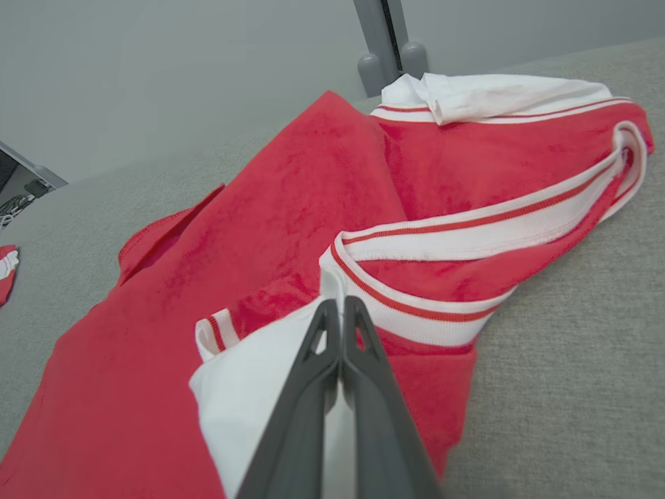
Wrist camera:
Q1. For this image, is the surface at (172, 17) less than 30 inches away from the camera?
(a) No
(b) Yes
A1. b

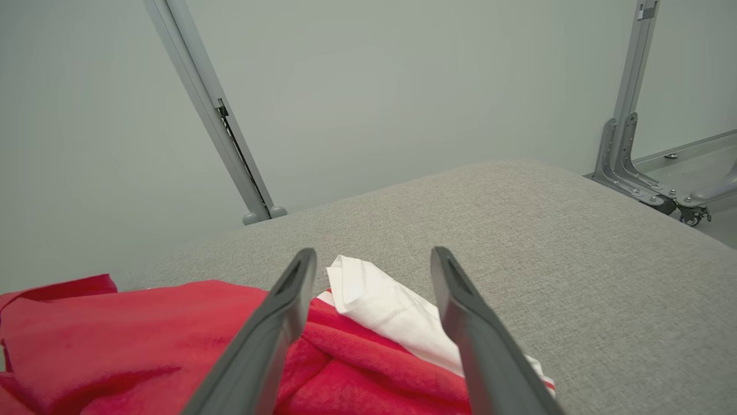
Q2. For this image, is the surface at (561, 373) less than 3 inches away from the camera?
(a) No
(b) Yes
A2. a

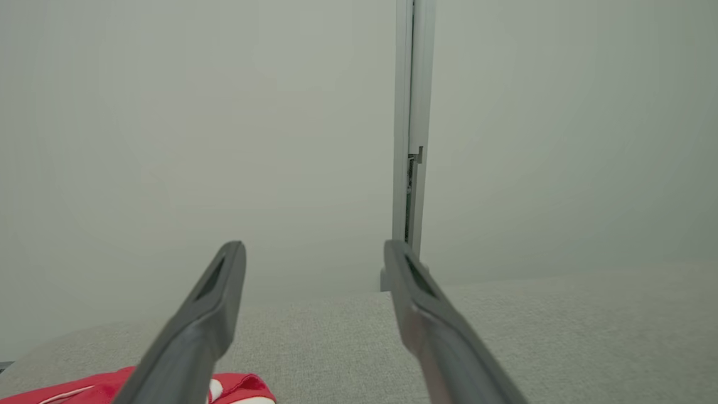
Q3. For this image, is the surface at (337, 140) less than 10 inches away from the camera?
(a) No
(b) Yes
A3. a

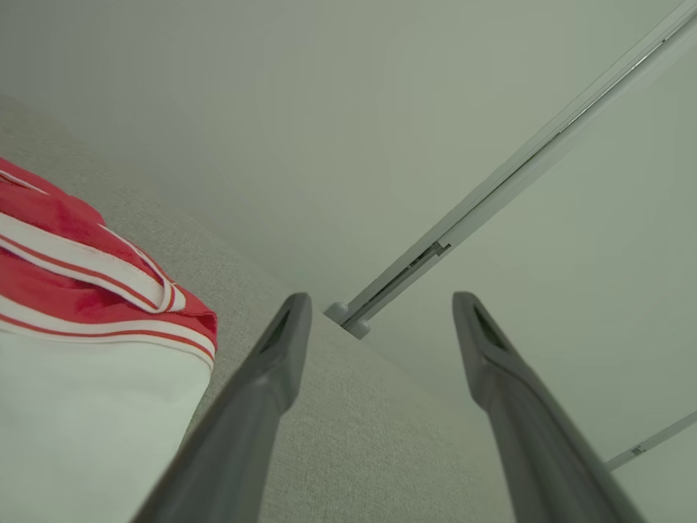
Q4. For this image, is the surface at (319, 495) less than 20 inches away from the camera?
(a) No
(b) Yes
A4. b

